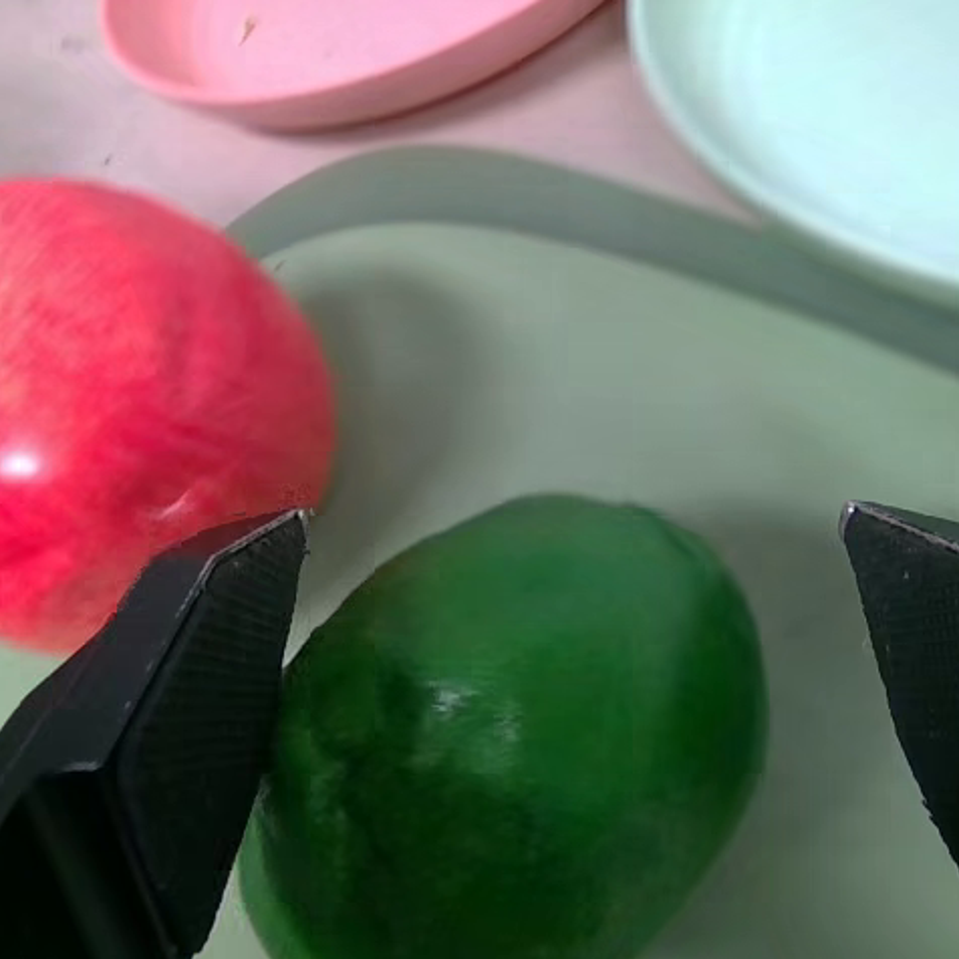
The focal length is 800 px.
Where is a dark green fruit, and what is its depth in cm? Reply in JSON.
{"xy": [504, 734], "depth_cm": 7.9}
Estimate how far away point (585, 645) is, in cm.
8.6
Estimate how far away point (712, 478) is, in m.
0.138
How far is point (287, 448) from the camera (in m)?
0.129
